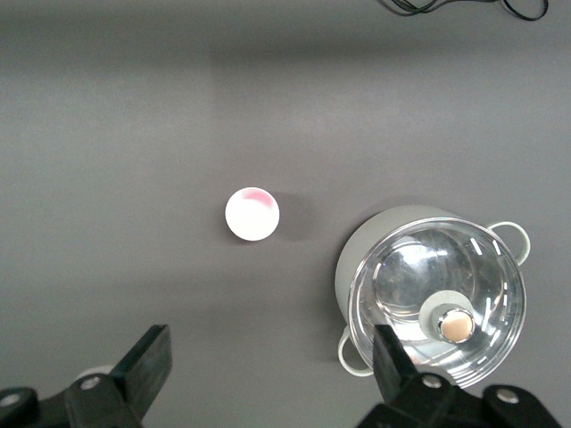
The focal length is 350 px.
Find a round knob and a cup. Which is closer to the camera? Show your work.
Round knob: at (455, 322), depth ≈ 40.3 cm
Cup: at (252, 214), depth ≈ 53.8 cm
Compare the depths: 40.3 < 53.8
Closer to the camera: round knob
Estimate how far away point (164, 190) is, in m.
0.573
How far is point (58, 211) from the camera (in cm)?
57.6
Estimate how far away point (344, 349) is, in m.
0.581
